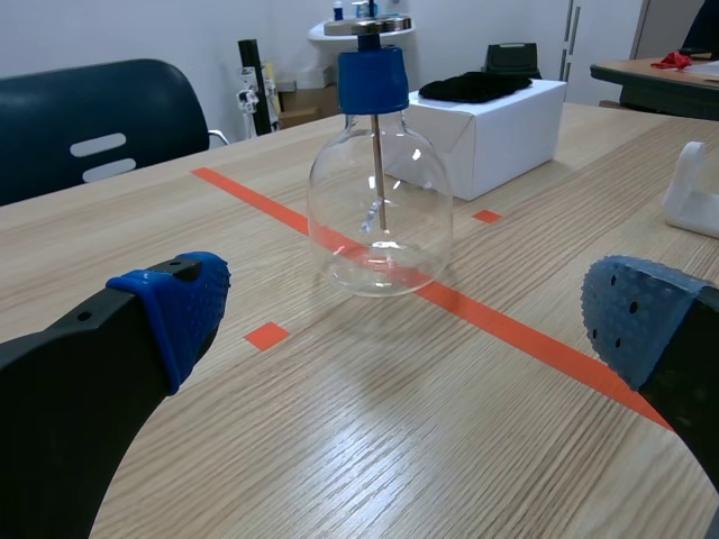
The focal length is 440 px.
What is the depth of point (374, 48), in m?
0.23
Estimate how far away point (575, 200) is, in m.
0.39
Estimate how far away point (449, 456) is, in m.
0.18
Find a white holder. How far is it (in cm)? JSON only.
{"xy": [690, 208], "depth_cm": 33.4}
